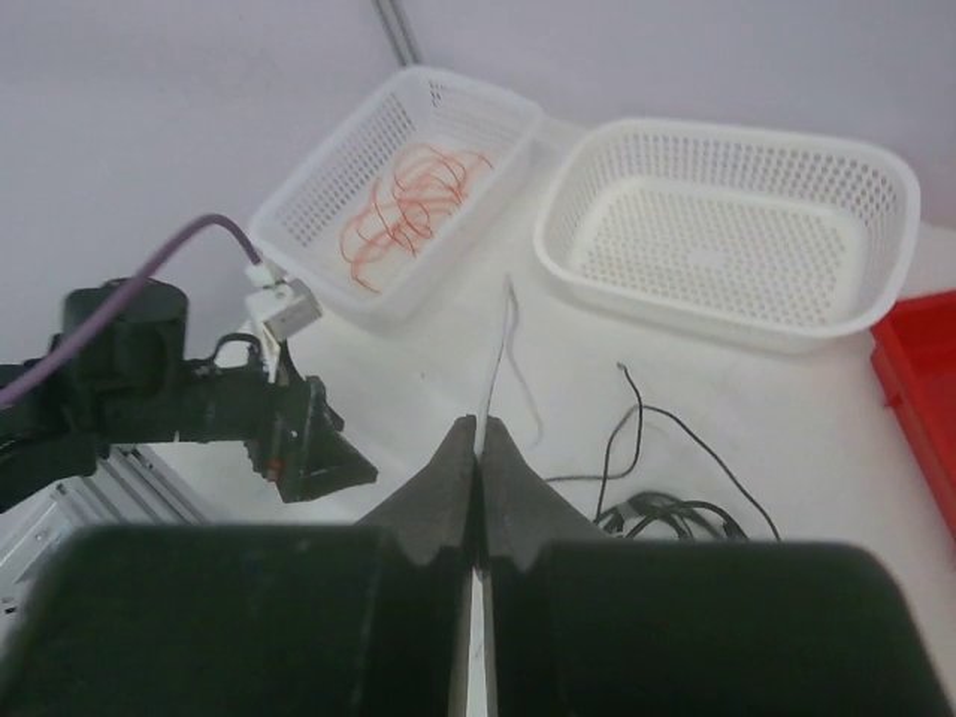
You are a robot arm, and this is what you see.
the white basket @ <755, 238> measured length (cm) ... 35.8
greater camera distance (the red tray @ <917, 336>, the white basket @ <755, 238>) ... white basket
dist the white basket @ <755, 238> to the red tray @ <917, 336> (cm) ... 19.7
